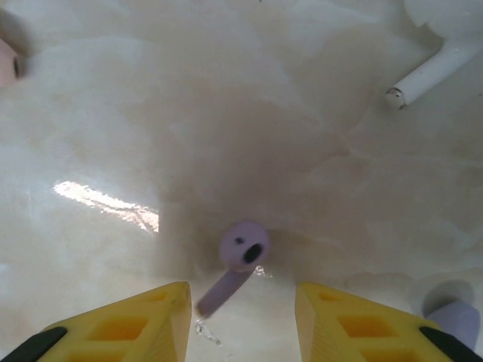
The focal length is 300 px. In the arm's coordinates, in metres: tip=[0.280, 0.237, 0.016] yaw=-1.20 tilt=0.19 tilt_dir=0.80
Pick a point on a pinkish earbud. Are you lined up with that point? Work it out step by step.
Pinkish earbud: pixel (245, 243)
Where the gripper would land: (245, 283)
Offset right in the image ≈ 0.001 m
Offset up in the image ≈ 0.016 m
Image right, in the arm's axes = (cos(yaw), sin(yaw)) = (cos(-1.20), sin(-1.20)) = (0.362, -0.932)
Image up, in the arm's axes = (-sin(yaw), cos(yaw)) = (0.932, 0.362)
Move = offset right × image right + offset up × image up = 0.001 × (0.362, -0.932) + 0.016 × (0.932, 0.362) = (0.015, 0.005) m
Goal = tip + move = (0.280, 0.237) + (0.015, 0.005) = (0.295, 0.242) m
Length of the move = √(0.015² + 0.005²) = 0.016 m
Lined up (within 0.02 m)? 0.016 < 0.02, so yes
